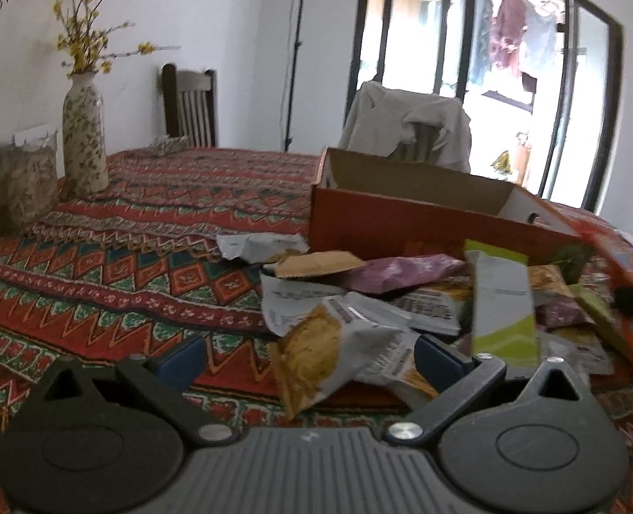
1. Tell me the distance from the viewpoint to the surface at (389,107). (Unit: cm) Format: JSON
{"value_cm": 118.3}
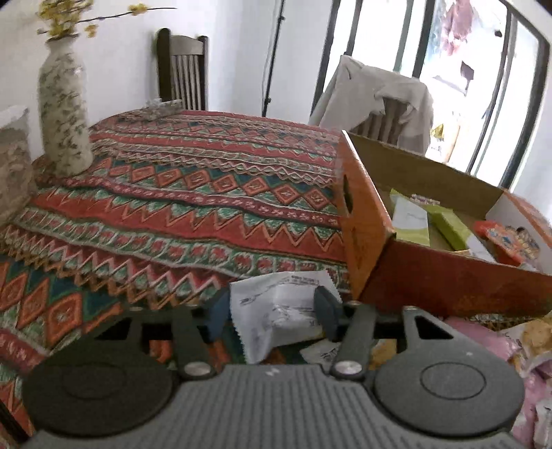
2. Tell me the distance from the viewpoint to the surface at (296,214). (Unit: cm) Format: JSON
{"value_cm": 26.6}
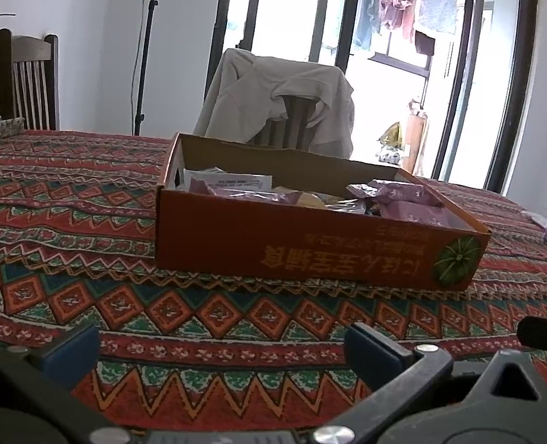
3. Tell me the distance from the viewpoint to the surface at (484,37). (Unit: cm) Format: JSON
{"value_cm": 245.7}
